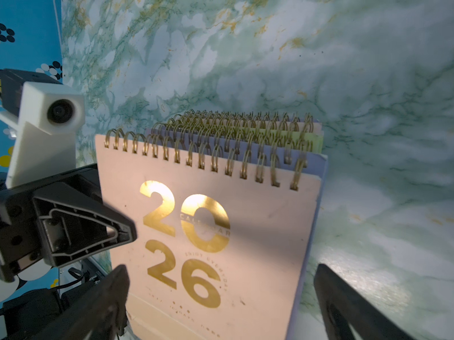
1. With a tolerance of 0.05 metres, is the gripper pointed at the peach-pink spiral-bound cardboard calendar seen at (266, 236)? Yes or no?
Yes
2. Tell me the along-axis distance from the gripper's tips to the peach-pink spiral-bound cardboard calendar seen at (266, 236). [m] Use a full sentence.
The approach depth from the fingertips to the peach-pink spiral-bound cardboard calendar seen at (266, 236) is about 0.015 metres.
